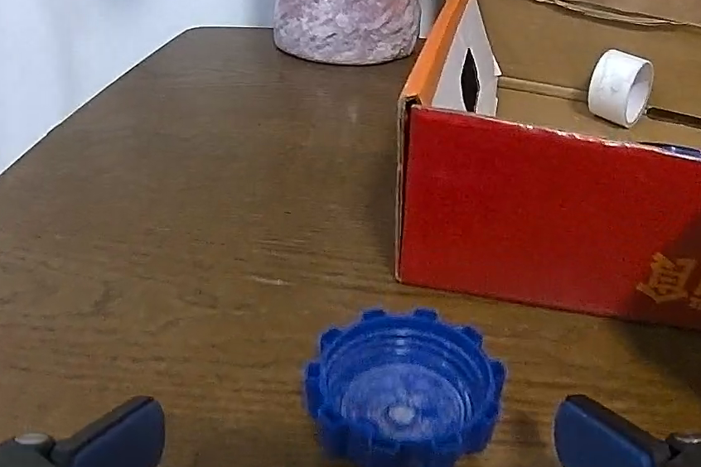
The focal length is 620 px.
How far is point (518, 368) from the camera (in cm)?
19.5
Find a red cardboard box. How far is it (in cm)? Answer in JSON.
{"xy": [522, 199], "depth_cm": 19.2}
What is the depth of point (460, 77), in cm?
26.2
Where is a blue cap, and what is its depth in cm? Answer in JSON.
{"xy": [403, 392], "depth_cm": 16.8}
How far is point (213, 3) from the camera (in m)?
0.526
